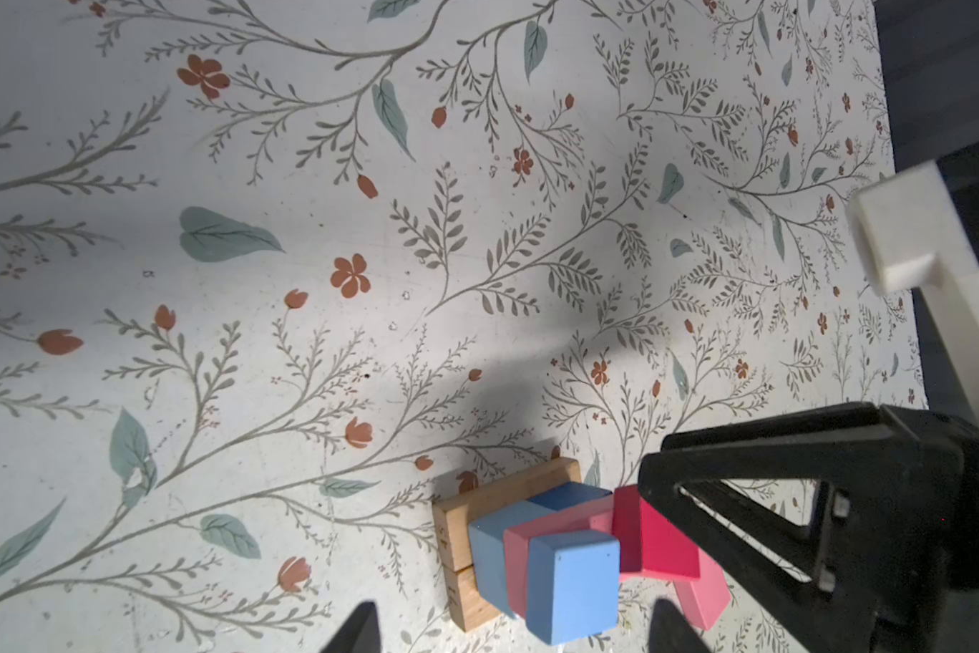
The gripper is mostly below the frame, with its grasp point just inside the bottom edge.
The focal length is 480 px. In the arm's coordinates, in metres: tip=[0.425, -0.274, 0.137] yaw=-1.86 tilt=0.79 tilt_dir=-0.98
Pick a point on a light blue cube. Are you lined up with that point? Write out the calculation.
Light blue cube: pixel (577, 560)
Where the gripper would land if it went straight down: (347, 521)
Error right in the picture ≈ 0.057 m
Error up in the picture ≈ -0.006 m
Picture right, in the arm's axes = (cos(yaw), sin(yaw)) = (cos(-1.86), sin(-1.86)) = (-0.285, -0.958)
Picture up, in the arm's axes = (-sin(yaw), cos(yaw)) = (0.958, -0.285)
Move = error right × picture right + error up × picture up = 0.057 × (-0.285, -0.958) + (-0.006) × (0.958, -0.285) = (-0.022, -0.053) m
New position = tip + move = (0.425, -0.274) + (-0.022, -0.053) = (0.403, -0.327) m
Distance to move = √((-0.022)² + (-0.053)²) = 0.057 m
Lined up (within 0.02 m)? 0.057 ≥ 0.02, so no
